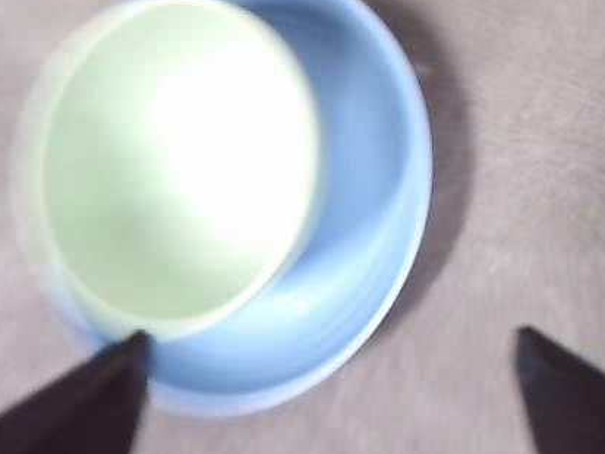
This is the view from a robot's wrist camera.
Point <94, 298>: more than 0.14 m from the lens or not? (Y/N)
Y
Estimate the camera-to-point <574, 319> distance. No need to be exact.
0.24 m
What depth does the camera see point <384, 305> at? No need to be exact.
0.25 m
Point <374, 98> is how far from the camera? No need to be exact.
0.27 m
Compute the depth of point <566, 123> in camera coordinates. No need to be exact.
0.25 m
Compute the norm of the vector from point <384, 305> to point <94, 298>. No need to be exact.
0.12 m
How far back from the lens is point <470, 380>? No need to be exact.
0.26 m
